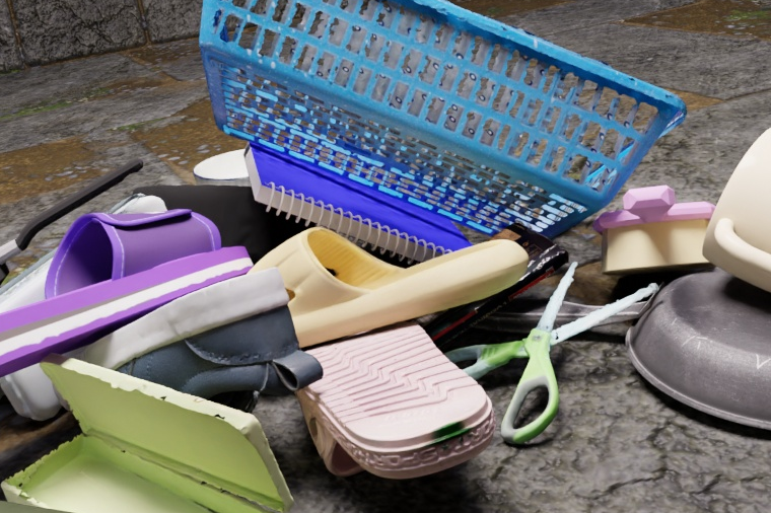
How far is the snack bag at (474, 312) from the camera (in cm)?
69.7
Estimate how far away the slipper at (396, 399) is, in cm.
55.2
